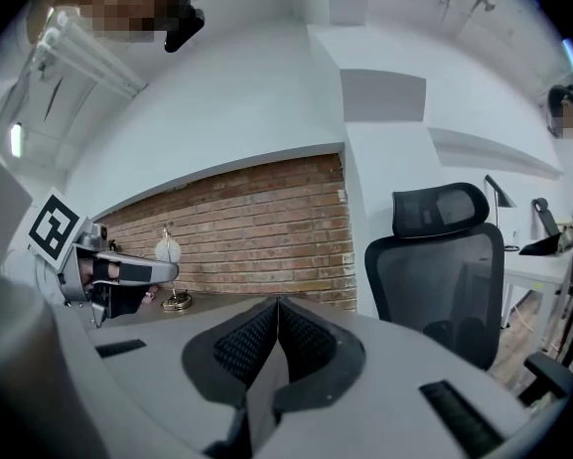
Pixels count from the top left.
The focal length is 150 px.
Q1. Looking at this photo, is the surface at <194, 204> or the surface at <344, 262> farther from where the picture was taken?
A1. the surface at <194, 204>

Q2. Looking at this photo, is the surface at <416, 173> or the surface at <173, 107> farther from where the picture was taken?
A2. the surface at <173, 107>

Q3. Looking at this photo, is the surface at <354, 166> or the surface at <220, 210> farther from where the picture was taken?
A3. the surface at <220, 210>

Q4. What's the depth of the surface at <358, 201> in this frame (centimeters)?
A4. approx. 55.9 centimetres

